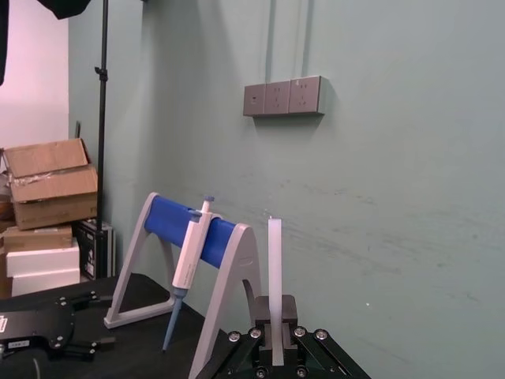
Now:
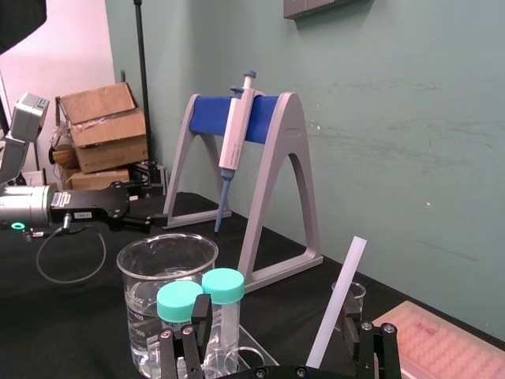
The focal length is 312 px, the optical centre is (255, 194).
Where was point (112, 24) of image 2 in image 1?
[73, 76]
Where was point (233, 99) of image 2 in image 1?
[191, 223]
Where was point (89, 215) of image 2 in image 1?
[26, 344]
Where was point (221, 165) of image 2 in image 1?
[175, 284]
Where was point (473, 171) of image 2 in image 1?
[404, 280]
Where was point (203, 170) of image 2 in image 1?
[155, 237]
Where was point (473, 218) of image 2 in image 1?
[406, 323]
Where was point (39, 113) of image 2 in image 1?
out of view
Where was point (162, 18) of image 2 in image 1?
[126, 85]
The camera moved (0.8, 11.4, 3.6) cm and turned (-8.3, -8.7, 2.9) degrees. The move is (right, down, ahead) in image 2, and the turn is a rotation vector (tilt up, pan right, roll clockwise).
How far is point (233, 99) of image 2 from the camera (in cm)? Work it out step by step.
In image 1: (191, 223)
Lens distortion: small
Without the rotation = (191, 223) rotated by (8.3, 8.7, -2.9) degrees = (240, 179)
Shift in y = 179 - 99 = 80 px
Pixels from centre = 179 - 194 = -15 px
Depth = (focal length * move down - pixels from centre * move ahead) / shift = (312 * 11.4 - (-15) * 3.6) / 80 = (3556.8 - (-54)) / 80 = 3610.8 / 80 = 45.1 cm
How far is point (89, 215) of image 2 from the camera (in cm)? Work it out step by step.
In image 1: (26, 344)
Lens distortion: small
Without the rotation = (26, 344) rotated by (8.3, 8.7, -2.9) degrees = (107, 290)
Shift in y = 290 - 215 = 75 px
Pixels from centre = 290 - 194 = 96 px
Depth = (focal length * move down - pixels from centre * move ahead) / shift = (312 * 11.4 - 96 * 3.6) / 75 = (3556.8 - 345.6) / 75 = 3211.2 / 75 = 42.8 cm
